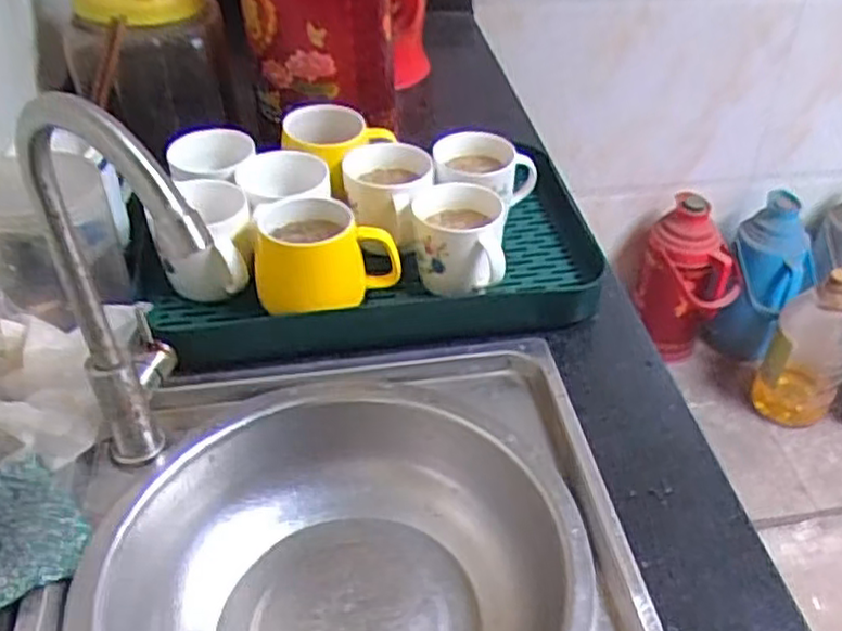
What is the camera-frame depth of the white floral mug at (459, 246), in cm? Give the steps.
Opposite edges: (459, 182), (459, 296)
True span across the view ≈ 10.5 cm
Span in the image = 296 - 182 = 114 px
Focal length ≈ 790 px
Distance = focal length × true span / span in the image = 790 × 10.5 / 114 = 72.8 cm
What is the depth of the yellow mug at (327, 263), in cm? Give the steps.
Opposite edges: (253, 256), (400, 256)
True span across the view ≈ 12.7 cm
Span in the image = 400 - 253 = 147 px
Distance = focal length × true span / span in the image = 790 × 12.7 / 147 = 68.3 cm
